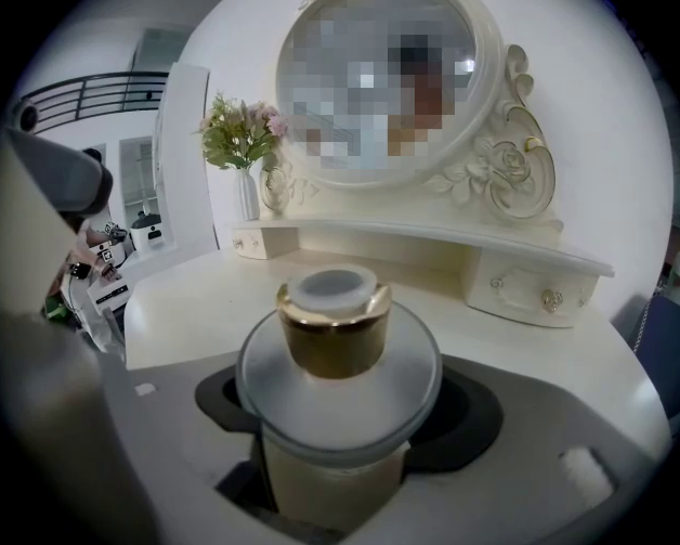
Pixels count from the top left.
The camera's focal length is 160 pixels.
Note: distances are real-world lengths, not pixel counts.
(1) How distant is pixel (422, 182) from pixel (432, 298)?
Solution: 18.2 cm
(2) Guess how far pixel (340, 191) is from the lens.
Solution: 31.0 cm
(3) Find which of pixel (456, 352) and pixel (238, 241) lies farther from the camera.
Solution: pixel (238, 241)
(4) How far away from the viewer does pixel (484, 205) sit?
Solution: 18.8 cm
(5) So how far away from us is pixel (367, 195) in this picture?
Solution: 28.5 cm
(6) Between pixel (422, 182) and pixel (432, 298), which is nearer the lens?
Solution: pixel (432, 298)
(7) how far pixel (367, 195) from pixel (456, 352)
Solution: 27.7 cm
